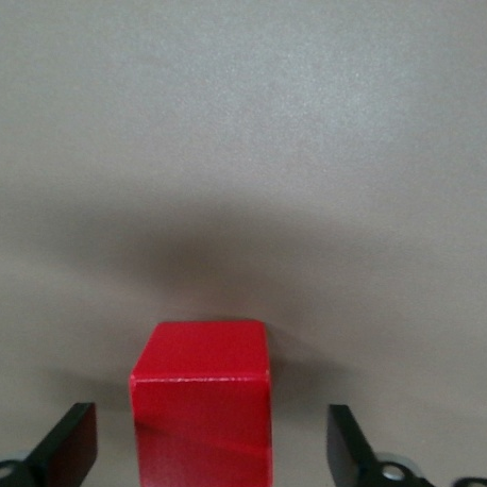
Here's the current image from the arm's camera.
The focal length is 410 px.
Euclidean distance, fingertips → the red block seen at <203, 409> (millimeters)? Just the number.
25

